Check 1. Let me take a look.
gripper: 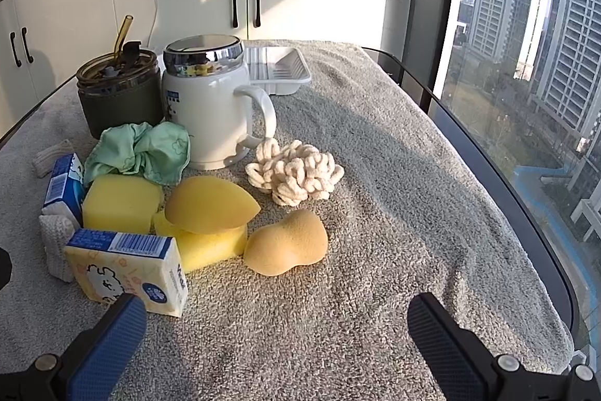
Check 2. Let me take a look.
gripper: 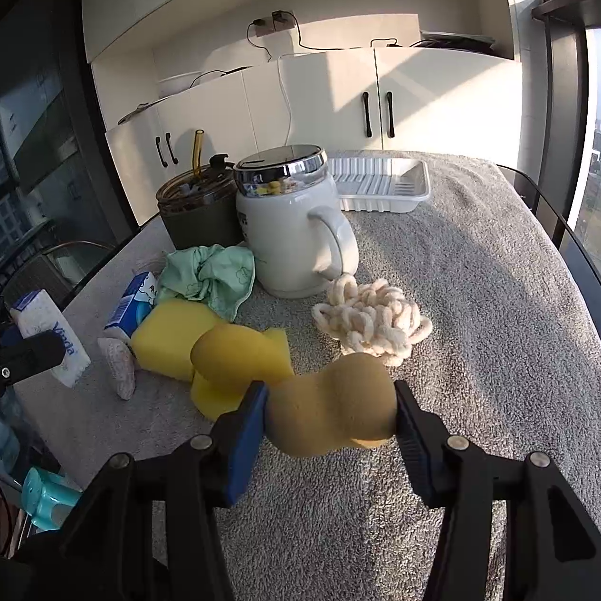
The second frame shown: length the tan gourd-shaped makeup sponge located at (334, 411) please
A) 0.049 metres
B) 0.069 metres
A
